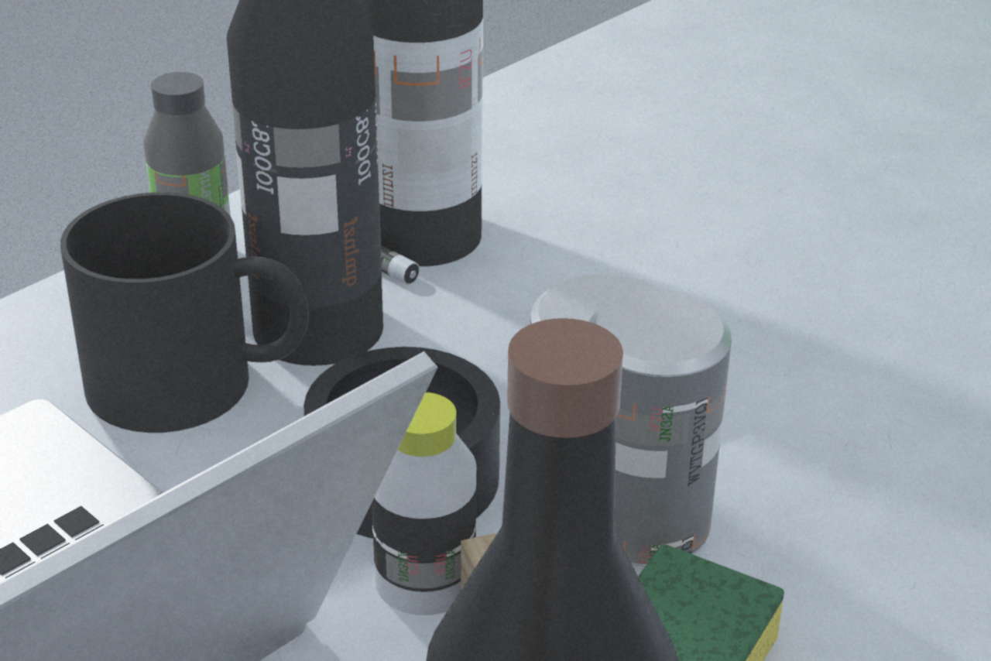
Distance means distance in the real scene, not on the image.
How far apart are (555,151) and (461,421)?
33.3cm

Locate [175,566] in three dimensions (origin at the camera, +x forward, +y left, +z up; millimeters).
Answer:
(578, 112, -82)

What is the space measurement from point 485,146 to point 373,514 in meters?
0.446

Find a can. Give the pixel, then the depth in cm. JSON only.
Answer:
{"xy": [666, 418], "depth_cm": 74.6}

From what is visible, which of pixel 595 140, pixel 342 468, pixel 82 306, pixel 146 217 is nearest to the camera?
pixel 342 468

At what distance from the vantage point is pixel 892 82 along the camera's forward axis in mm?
1238

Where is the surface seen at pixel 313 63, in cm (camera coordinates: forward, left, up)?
(83.0, 9.1, 13.4)

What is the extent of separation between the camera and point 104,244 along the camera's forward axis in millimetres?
902

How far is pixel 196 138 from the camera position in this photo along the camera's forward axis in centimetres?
96.3

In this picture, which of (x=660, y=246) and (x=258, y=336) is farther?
(x=660, y=246)

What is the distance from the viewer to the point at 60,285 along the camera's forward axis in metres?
1.000

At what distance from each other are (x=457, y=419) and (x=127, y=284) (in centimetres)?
18.3

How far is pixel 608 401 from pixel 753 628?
0.329 metres

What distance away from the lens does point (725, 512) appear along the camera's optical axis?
83.6 centimetres

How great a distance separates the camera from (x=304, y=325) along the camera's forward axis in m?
0.889

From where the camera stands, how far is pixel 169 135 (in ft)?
3.150

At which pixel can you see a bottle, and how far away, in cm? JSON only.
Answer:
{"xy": [424, 513], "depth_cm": 73.8}

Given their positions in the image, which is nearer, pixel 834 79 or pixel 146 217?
pixel 146 217

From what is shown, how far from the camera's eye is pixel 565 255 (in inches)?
40.70
